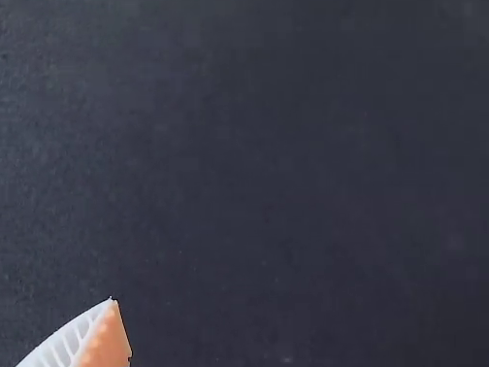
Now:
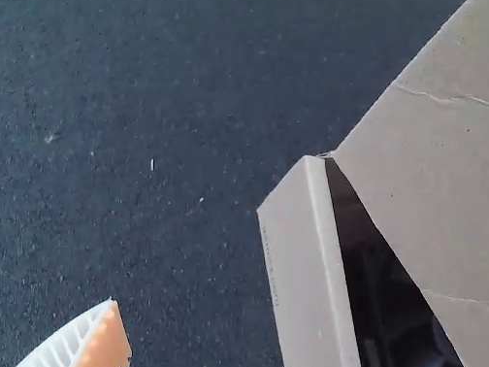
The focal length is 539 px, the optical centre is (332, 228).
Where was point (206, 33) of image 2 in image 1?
[438, 283]
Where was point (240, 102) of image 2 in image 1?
[461, 353]
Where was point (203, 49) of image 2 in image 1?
[435, 298]
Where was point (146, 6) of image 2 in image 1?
[386, 243]
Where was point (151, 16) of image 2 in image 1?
[391, 255]
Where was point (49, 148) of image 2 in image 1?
out of view
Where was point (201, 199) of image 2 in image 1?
out of view
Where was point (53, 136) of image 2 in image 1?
[293, 357]
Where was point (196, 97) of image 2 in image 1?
[426, 344]
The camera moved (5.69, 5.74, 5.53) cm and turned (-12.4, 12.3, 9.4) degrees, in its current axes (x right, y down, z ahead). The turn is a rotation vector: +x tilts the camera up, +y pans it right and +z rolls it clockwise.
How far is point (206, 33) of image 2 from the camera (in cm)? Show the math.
Match in image 1: (438, 283)
Lens distortion: too large to triangulate
Estimated depth ~ 24.2 cm
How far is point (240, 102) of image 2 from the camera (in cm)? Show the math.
Match in image 1: (461, 353)
Lens distortion: too large to triangulate
Estimated depth ~ 24.2 cm
